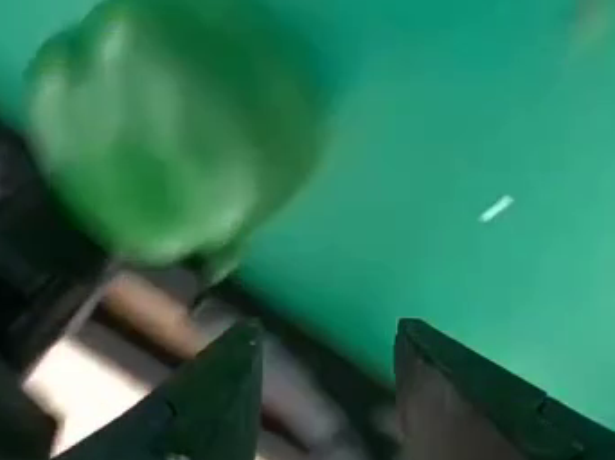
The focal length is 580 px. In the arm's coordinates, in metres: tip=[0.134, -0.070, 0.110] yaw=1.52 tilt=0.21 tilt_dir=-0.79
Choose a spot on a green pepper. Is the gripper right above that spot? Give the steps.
Green pepper: at (177, 103)
Where the gripper would land: (331, 133)
Error right in the picture ≈ -0.046 m
Error up in the picture ≈ 0.023 m
Picture right, in the arm's axes = (cos(yaw), sin(yaw)) = (cos(1.52), sin(1.52)) = (0.051, 0.999)
Picture up, in the arm's axes = (-sin(yaw), cos(yaw)) = (-0.999, 0.051)
Move = error right * picture right + error up * picture up = -0.046 * (0.051, 0.999) + 0.023 * (-0.999, 0.051) = (-0.025, -0.045) m
New position = tip + move = (0.134, -0.070) + (-0.025, -0.045) = (0.109, -0.115) m
Length of the move = sqrt((-0.025)^2 + (-0.045)^2) = 0.051 m
Lined up (within 0.02 m)? 0.051 >= 0.02, so no
